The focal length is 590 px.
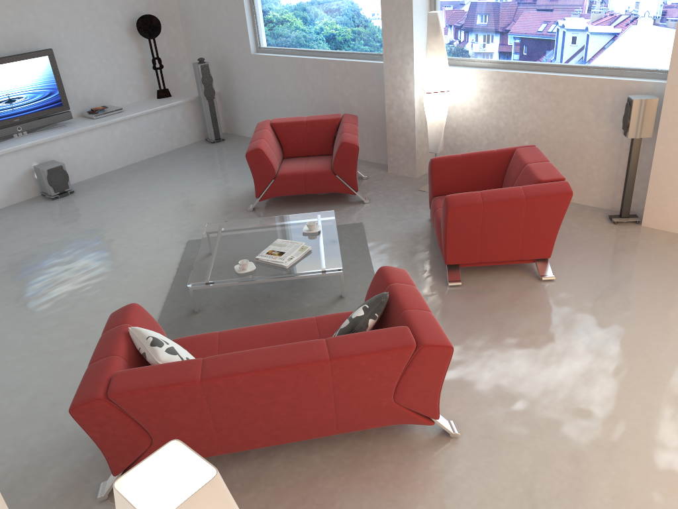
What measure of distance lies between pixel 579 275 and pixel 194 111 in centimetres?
606

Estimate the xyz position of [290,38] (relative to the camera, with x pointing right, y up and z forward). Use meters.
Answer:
(-0.62, 2.77, 7.54)

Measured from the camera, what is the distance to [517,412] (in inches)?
131

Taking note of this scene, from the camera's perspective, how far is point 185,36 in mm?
8743

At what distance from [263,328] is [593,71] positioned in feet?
12.5

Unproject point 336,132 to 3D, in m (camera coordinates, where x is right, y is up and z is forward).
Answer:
(-0.03, 1.35, 6.47)

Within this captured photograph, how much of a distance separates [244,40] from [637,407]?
6.66m

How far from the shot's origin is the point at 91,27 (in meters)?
7.74

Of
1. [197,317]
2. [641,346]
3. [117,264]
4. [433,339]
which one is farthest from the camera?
[117,264]

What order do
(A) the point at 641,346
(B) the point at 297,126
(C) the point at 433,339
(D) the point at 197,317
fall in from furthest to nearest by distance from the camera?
(B) the point at 297,126
(D) the point at 197,317
(A) the point at 641,346
(C) the point at 433,339

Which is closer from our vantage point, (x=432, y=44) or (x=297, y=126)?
(x=432, y=44)

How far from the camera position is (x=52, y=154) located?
283 inches

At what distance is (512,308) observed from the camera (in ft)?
13.9

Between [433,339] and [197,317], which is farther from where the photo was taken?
[197,317]

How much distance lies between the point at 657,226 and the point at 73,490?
4866 millimetres

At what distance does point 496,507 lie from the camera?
2.79 metres

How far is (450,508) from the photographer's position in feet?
9.21

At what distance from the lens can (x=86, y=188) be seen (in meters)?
7.28

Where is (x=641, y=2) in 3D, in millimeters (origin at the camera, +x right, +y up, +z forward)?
(2476, 2054, 4799)

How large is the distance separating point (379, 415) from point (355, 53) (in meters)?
5.04

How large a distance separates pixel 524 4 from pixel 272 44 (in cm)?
354

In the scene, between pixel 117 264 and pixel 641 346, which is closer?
pixel 641 346

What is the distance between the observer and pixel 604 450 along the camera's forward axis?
3037 mm
